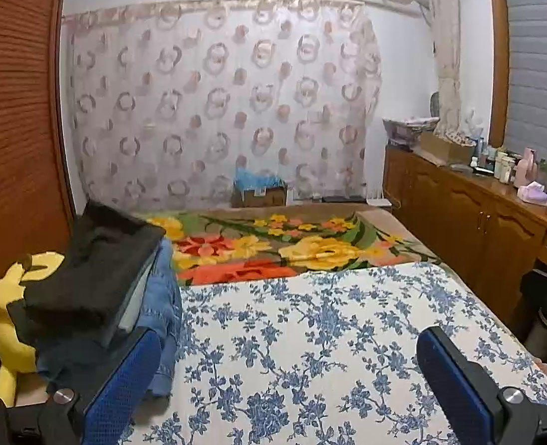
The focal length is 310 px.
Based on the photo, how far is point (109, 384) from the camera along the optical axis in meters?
0.069

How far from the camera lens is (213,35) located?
68.61 inches

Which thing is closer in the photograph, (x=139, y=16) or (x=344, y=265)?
(x=344, y=265)

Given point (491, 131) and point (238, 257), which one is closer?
point (238, 257)

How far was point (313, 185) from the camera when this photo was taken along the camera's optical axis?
2215mm

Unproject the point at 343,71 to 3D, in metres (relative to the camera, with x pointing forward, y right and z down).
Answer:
(1.939, 0.471, -1.063)

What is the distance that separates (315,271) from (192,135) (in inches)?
54.60

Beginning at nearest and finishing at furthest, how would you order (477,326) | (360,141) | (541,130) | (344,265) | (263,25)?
1. (477,326)
2. (344,265)
3. (541,130)
4. (263,25)
5. (360,141)

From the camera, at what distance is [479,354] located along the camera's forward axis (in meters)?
0.345

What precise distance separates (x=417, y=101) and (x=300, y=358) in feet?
7.599

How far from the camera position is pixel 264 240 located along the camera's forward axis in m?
1.233

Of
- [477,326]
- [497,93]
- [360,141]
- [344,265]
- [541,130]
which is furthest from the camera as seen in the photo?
[360,141]

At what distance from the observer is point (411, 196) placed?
1.957 metres

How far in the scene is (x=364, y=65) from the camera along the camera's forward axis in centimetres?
193.6

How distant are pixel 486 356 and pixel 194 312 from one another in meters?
0.451

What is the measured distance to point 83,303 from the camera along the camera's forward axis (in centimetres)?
24.3

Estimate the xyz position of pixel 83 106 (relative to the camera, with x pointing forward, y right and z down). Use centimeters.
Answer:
(172.4, -130.5, -81.6)

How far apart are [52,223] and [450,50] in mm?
2495

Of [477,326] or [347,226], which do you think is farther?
[347,226]

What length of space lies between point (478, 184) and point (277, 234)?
1094 mm

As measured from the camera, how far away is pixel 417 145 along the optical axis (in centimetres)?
191.0

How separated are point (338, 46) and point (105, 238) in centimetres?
205.7

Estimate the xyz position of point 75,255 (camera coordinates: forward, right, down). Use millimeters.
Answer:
(337, -255, 37)
